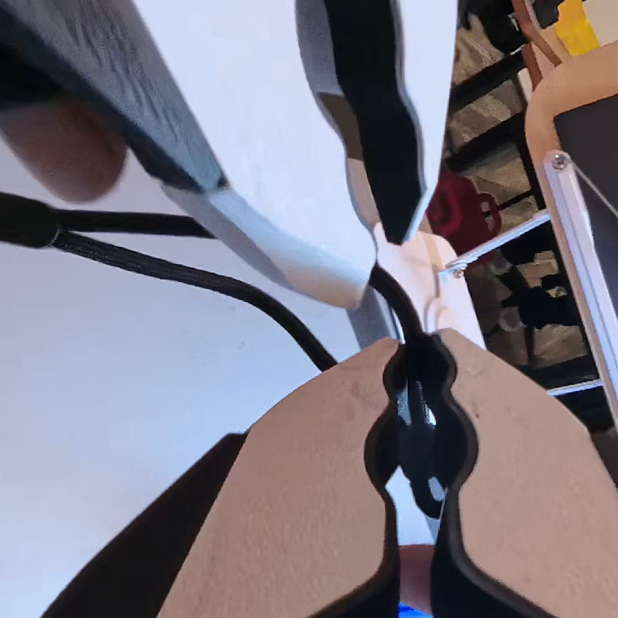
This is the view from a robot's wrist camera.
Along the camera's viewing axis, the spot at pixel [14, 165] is 28cm out.
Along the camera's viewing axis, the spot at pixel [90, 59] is 7cm out.
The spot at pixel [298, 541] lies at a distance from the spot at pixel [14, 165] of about 25cm.
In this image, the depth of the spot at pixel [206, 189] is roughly 8cm.
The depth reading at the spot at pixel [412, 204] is 13cm.
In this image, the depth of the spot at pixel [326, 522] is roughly 8cm.
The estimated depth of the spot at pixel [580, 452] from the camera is 8cm.
